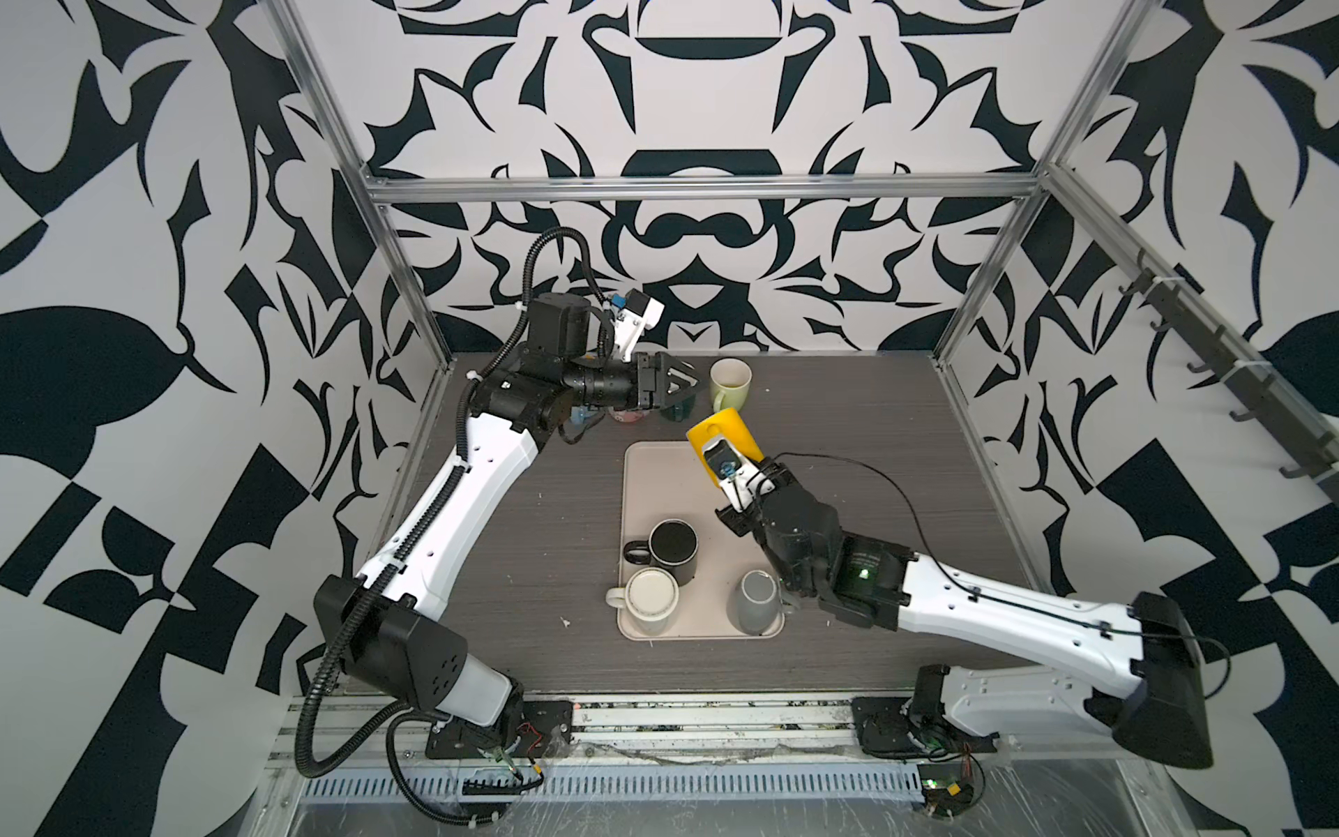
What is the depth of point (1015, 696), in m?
0.559
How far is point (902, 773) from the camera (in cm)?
72.1
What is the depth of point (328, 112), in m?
0.839
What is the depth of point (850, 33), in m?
0.782
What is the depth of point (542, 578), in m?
0.904
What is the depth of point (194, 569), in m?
0.618
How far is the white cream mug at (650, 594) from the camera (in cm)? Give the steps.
Physical size ≈ 9.0 cm
Edge pixels: (631, 618), (670, 571)
Size in pixels = √((670 - 631)² + (618 - 571)²) = 61 px
Focal length ≈ 530 px
Distance = focal length × physical size / size in pixels = 530 × 9.0 / 61 = 78.2 cm
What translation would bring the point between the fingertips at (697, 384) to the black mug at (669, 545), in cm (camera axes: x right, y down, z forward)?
-3.7, 24.8, 15.9
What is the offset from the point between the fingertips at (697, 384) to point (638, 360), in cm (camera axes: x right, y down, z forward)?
-7.1, -2.4, -8.2
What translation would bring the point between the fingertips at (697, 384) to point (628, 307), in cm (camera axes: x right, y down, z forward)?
-8.5, -9.0, -4.6
